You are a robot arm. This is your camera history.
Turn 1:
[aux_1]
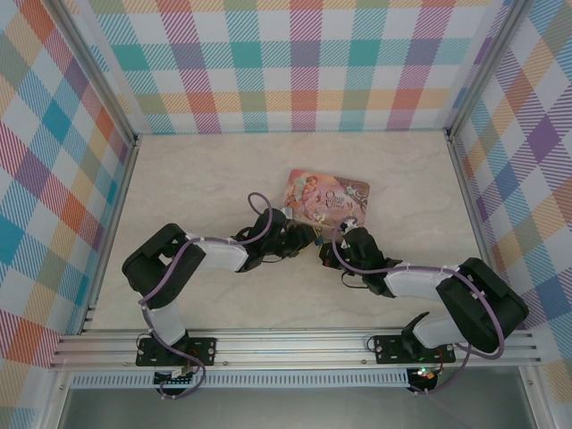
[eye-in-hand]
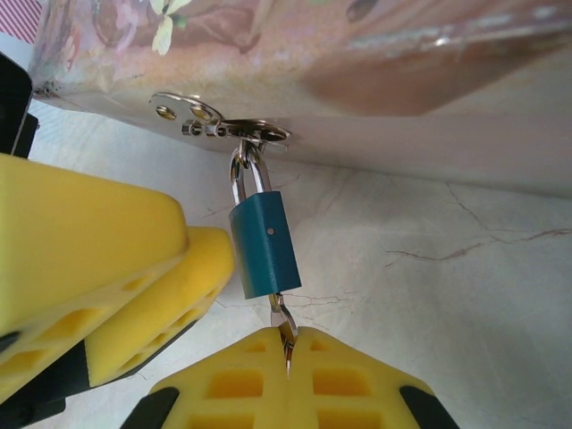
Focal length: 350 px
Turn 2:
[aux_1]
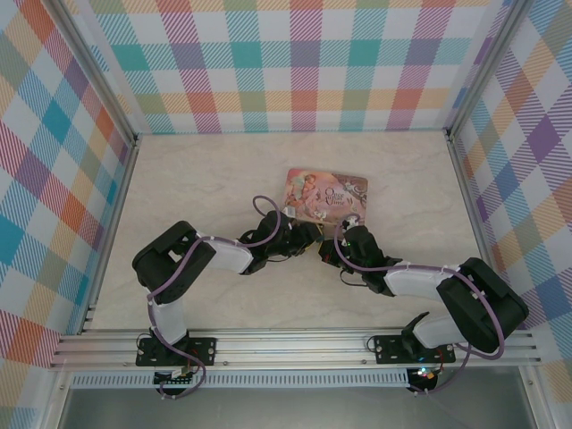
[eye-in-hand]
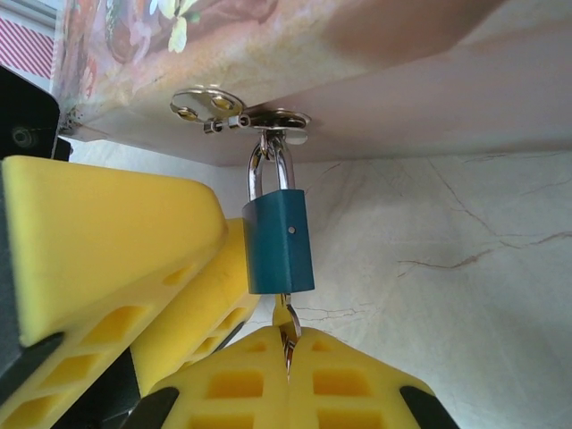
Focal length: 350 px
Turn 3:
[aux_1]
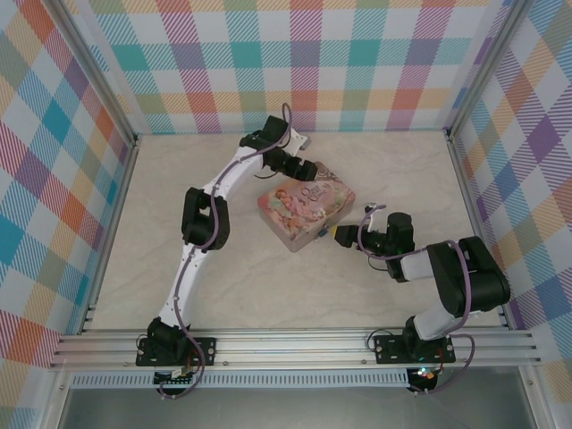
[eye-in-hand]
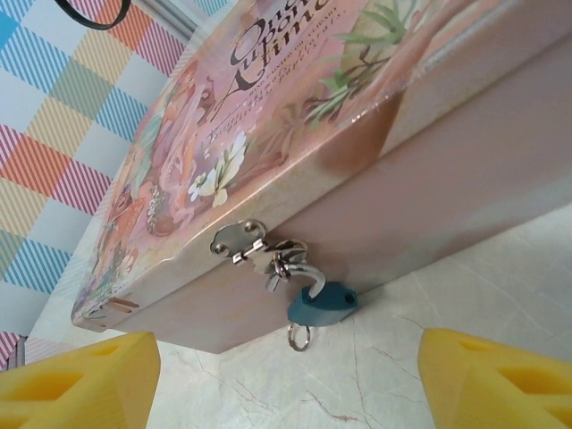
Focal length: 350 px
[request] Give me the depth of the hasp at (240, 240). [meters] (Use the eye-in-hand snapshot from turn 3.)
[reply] The hasp at (240, 240) sits about 0.124 m away.
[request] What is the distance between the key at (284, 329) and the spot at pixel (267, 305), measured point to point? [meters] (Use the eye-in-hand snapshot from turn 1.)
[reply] It comes to 0.068 m.
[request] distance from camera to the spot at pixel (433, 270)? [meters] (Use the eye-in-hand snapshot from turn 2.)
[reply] About 0.114 m from the camera.
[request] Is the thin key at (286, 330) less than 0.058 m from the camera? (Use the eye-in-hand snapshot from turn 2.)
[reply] no
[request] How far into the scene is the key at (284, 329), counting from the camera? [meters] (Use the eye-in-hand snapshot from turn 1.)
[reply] Roughly 0.089 m.
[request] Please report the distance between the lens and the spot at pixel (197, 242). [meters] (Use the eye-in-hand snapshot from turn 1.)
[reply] It's 0.112 m away.
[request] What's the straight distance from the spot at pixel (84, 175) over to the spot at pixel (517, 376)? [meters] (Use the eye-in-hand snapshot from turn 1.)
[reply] That's roughly 0.116 m.
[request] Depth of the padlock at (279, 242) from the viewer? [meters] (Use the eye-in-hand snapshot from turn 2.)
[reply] 0.089 m or so.
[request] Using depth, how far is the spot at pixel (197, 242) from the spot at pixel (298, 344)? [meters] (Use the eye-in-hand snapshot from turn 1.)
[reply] roughly 0.049 m
